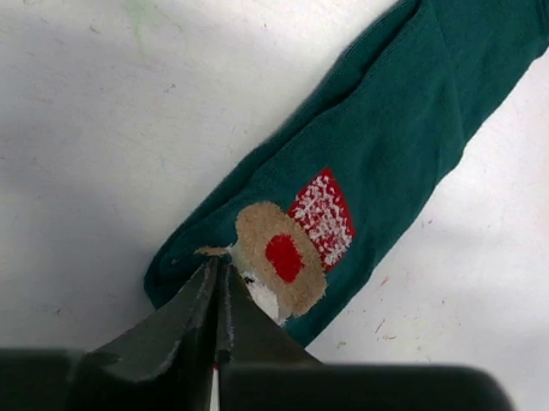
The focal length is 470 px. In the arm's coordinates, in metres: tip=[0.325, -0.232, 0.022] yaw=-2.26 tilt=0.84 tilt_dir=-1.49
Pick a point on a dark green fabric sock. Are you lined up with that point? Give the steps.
Dark green fabric sock: at (342, 178)
Where the gripper would land if it went straight down: (192, 258)
Offset right in the picture ≈ 0.057 m
Offset up in the picture ≈ 0.021 m
Picture right, in the arm's axes = (cos(yaw), sin(yaw)) = (cos(-2.26), sin(-2.26)) = (-0.636, -0.772)
Picture up, in the arm's axes = (-sin(yaw), cos(yaw)) = (0.772, -0.636)
Move = offset right · picture right + offset up · picture up = 0.057 · (-0.636, -0.772) + 0.021 · (0.772, -0.636) = (-0.020, -0.057) m
New position = tip + move = (0.325, -0.232) + (-0.020, -0.057) = (0.305, -0.289) m
Length of the move = √((-0.020)² + (-0.057)²) = 0.060 m
Lined up (within 0.02 m)? 0.060 ≥ 0.02, so no
